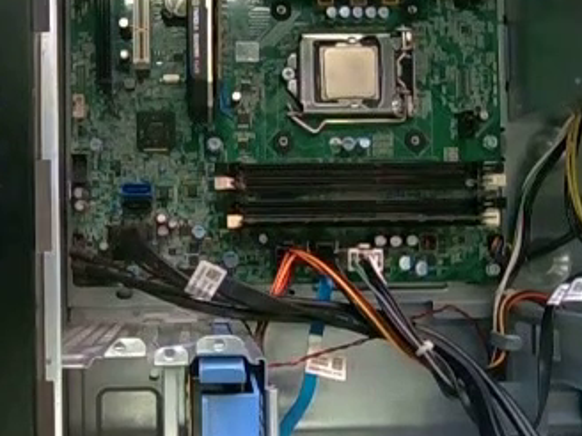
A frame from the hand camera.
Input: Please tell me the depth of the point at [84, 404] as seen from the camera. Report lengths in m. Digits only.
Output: 0.388
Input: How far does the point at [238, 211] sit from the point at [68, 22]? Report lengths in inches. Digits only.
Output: 5.6
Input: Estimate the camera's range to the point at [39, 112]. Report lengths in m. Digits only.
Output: 0.234
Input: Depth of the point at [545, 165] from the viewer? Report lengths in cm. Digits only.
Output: 41.1
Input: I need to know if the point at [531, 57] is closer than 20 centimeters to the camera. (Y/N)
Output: N
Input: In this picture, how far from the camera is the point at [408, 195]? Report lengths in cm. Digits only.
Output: 40.5
